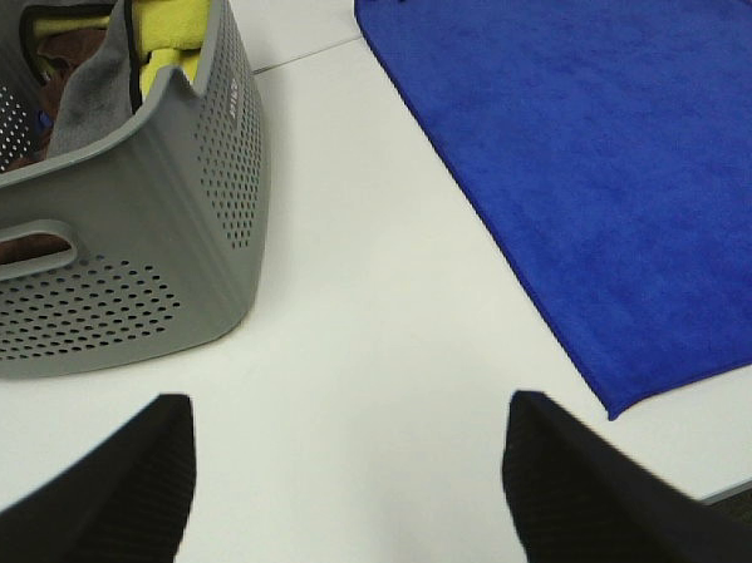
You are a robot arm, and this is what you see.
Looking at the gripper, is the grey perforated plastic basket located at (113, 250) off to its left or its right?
left
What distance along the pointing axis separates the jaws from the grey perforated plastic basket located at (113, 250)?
about 247 mm
